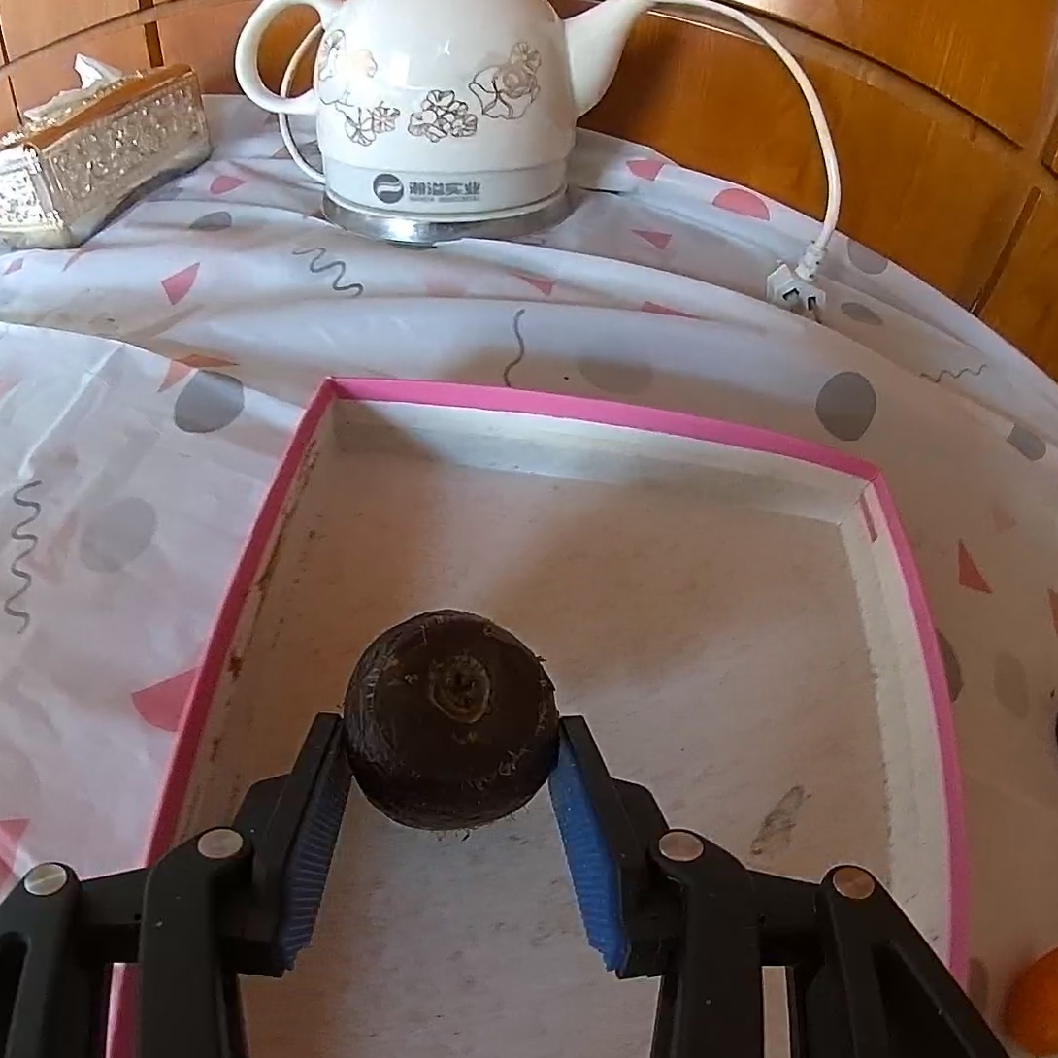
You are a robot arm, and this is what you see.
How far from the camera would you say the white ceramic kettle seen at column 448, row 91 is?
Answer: Roughly 0.215 m.
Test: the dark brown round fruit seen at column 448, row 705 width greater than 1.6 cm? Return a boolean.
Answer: True
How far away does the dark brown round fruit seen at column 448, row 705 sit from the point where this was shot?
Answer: Roughly 0.103 m.
